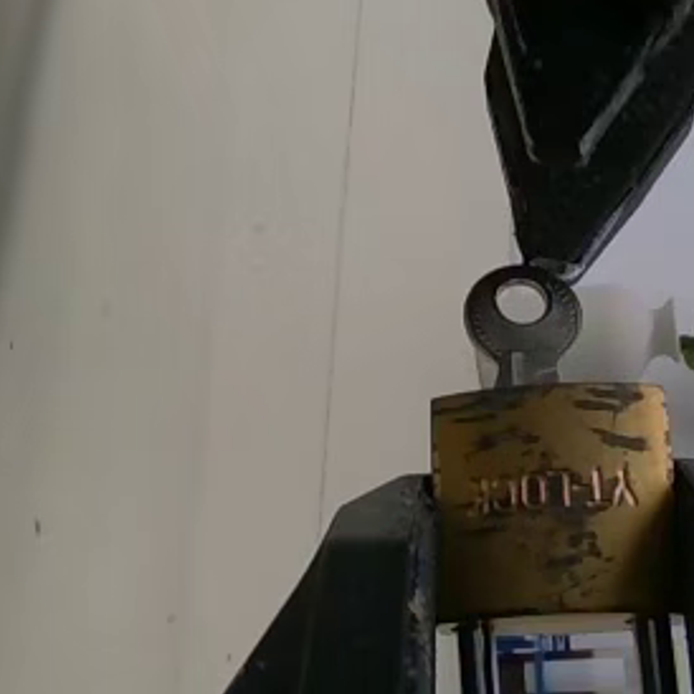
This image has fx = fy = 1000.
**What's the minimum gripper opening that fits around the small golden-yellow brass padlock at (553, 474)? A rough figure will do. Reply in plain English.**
About 22mm.

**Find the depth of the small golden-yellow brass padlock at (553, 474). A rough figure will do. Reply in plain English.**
I'd estimate 97mm.

